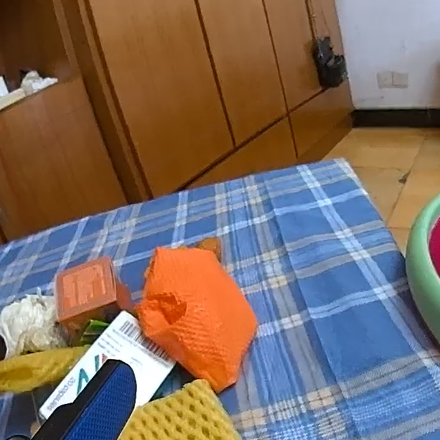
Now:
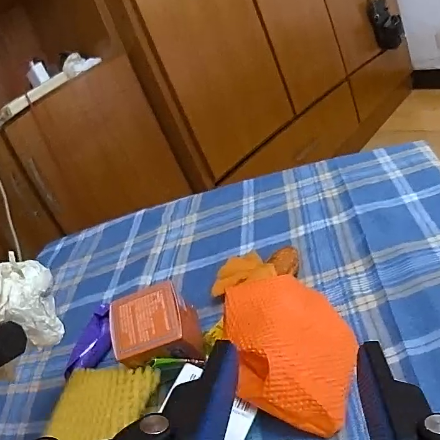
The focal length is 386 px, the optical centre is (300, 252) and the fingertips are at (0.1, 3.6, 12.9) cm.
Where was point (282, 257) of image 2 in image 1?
[206, 244]
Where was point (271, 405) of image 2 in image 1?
[186, 357]
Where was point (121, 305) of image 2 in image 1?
[65, 275]
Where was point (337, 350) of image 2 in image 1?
[247, 311]
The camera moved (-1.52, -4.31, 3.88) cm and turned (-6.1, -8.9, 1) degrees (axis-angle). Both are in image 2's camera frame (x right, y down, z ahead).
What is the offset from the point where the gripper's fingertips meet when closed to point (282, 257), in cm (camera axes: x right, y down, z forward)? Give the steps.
Same point in image 1: (206, 244)
Lens distortion: small
With the camera's turn undone = (206, 244) rotated by (6.1, 8.9, -1) degrees = (267, 204)
Disparity in y = 204 - 257 = -53 px
Pixels from centre = 204 - 252 = -48 px
Depth = (focal length * move down - pixels from centre * move ahead) / disparity = (386 * (-4.31) - (-48) * 3.88) / (-53) = (-1663.66 - (-186.24)) / (-53) = -1477.42 / (-53) = 27.9 cm
Right of the camera = (x - centre x) * depth / focal length = (282 - 300) * 27.9 / 386 = -1.3 cm
Down from the camera = (y - centre y) * depth / focal length = (257 - 252) * 27.9 / 386 = 0.4 cm
Offset = (right, down, depth) - fingertips = (-1.3, 0.4, 27.9) - (0.1, 3.6, 12.9) = (-1.4, -3.2, 15.0) cm
Is that point where the fingertips would close? no
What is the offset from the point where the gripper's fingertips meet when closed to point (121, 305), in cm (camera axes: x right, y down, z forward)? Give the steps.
Same point in image 1: (65, 275)
Lens distortion: significant, but it mostly cancels in the depth
With the camera's turn undone = (65, 275) rotated by (6.1, 8.9, -1) degrees = (141, 237)
Disparity in y = 237 - 305 = -68 px
Pixels from centre = 237 - 252 = -15 px
Depth = (focal length * move down - pixels from centre * move ahead) / disparity = (386 * (-4.31) - (-15) * 3.88) / (-68) = (-1663.66 - (-58.2)) / (-68) = -1605.46 / (-68) = 23.6 cm
Right of the camera: about -12.0 cm
Down from the camera: about 3.5 cm
Offset = (right, down, depth) - fingertips = (-12.0, 3.5, 23.6) - (0.1, 3.6, 12.9) = (-12.1, -0.1, 10.7) cm
Is that point where the fingertips would close? no
